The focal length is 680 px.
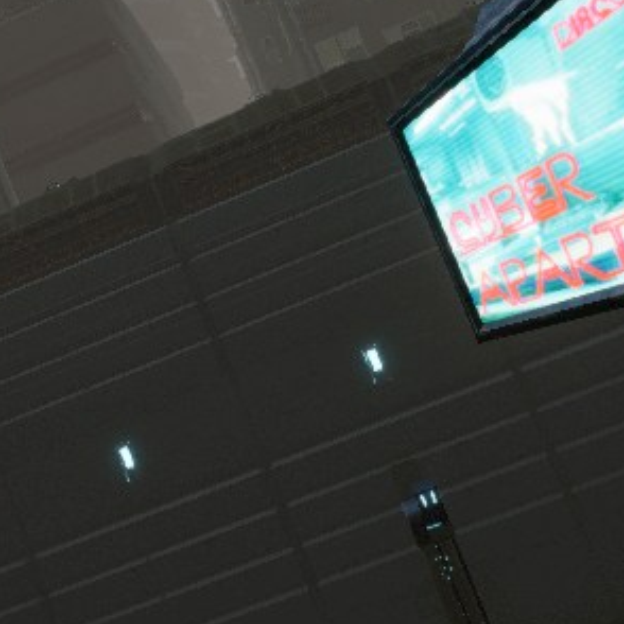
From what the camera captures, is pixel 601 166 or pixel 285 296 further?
pixel 285 296

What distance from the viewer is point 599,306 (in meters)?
3.47

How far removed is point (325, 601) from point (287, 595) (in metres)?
0.87

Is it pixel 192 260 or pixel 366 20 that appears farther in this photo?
pixel 366 20

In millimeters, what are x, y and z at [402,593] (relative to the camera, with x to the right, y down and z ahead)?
(1991, 6318, 15376)

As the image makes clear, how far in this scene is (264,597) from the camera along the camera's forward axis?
15.4 metres

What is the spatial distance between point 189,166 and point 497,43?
528 inches

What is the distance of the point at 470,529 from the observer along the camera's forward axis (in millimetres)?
15141

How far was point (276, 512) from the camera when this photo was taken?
50.3ft

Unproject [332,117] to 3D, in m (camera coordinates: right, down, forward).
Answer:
(0.44, -4.58, 16.07)

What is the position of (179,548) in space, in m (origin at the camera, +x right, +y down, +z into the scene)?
(-3.06, 5.42, 15.43)

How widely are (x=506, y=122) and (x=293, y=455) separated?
1267 cm

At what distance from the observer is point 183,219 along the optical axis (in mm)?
15599

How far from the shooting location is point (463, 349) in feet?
50.5

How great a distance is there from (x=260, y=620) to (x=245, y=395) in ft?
16.6

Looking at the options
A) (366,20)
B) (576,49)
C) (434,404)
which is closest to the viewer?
(576,49)

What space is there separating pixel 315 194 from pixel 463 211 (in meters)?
11.6

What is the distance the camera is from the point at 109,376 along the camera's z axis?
1579 cm

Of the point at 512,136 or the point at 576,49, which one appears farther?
the point at 512,136

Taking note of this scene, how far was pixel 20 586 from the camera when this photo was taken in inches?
614

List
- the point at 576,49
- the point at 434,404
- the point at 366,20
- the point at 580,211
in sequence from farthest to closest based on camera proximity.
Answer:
1. the point at 366,20
2. the point at 434,404
3. the point at 580,211
4. the point at 576,49

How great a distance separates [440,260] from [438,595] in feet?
24.6

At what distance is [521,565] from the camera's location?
50.1 feet
